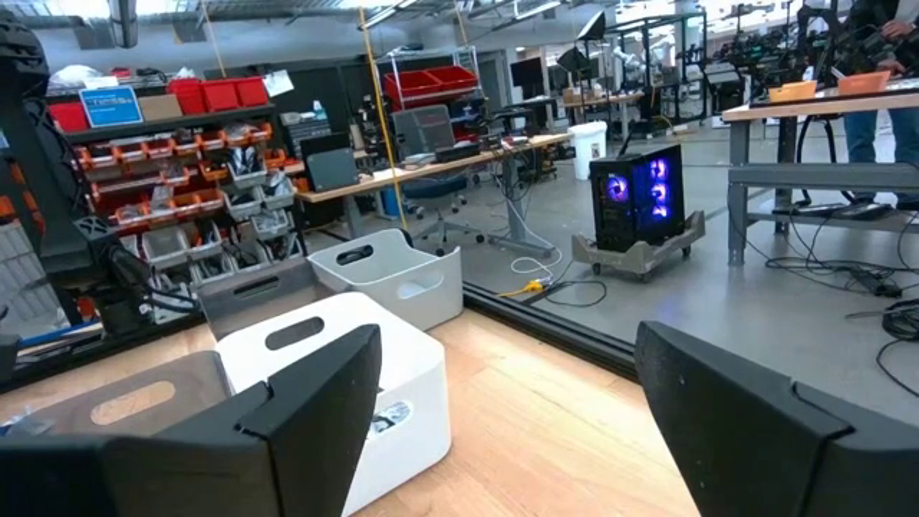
Operator: how far ahead along the gripper direction is the white bin seen at 409,279
Options: 75.0 centimetres | 38.0 centimetres
Robot: 38.0 centimetres
Operator: Should you shift left or right to be lined up with the white bin seen at 409,279?
Options: right | left
Robot: left
